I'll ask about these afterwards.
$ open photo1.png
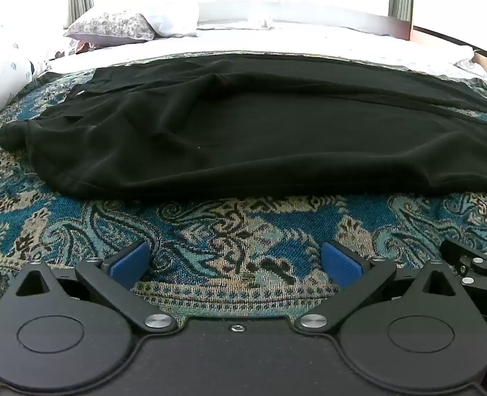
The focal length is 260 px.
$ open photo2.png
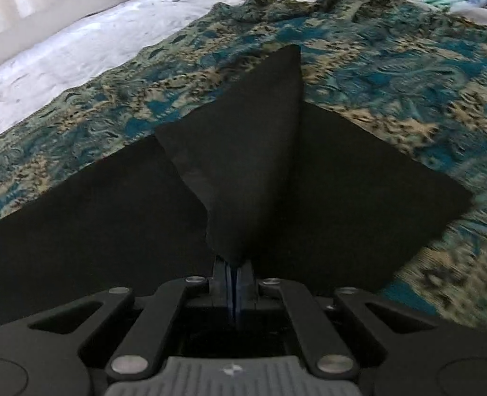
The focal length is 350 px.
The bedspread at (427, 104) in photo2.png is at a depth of 25.0 centimeters.
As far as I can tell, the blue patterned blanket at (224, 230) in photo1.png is 16.1 centimeters from the camera.
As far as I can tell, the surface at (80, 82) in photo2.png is 54.9 centimeters from the camera.
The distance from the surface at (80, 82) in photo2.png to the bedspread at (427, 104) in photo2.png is 54.0 centimeters.
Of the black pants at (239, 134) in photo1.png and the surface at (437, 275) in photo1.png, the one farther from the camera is the black pants at (239, 134) in photo1.png.
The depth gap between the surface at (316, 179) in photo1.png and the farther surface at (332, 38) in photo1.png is 73.3 centimeters.
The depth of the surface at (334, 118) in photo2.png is 25.9 centimeters.
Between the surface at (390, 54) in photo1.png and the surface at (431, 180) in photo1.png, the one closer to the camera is the surface at (431, 180) in photo1.png.
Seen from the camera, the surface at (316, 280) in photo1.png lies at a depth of 13.4 centimeters.
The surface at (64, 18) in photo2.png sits 132.4 centimeters from the camera.
